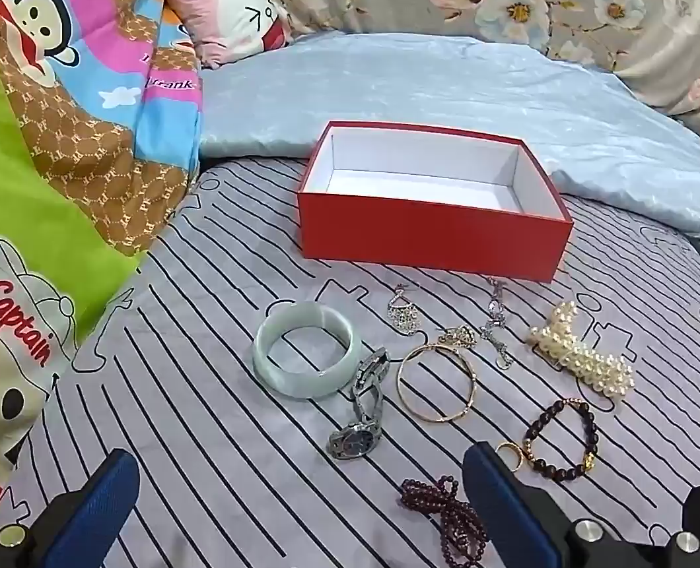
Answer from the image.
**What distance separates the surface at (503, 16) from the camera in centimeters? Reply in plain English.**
About 93.4 centimetres.

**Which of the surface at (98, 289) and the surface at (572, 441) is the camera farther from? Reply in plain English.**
The surface at (98, 289) is farther.

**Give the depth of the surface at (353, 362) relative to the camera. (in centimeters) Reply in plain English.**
Estimated at 26.0 centimetres.

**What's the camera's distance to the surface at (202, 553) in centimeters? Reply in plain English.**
Looks like 17.2 centimetres.

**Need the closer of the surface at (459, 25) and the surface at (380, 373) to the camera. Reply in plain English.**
That's the surface at (380, 373).

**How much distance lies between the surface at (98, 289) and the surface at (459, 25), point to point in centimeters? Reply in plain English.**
The distance is about 116.2 centimetres.

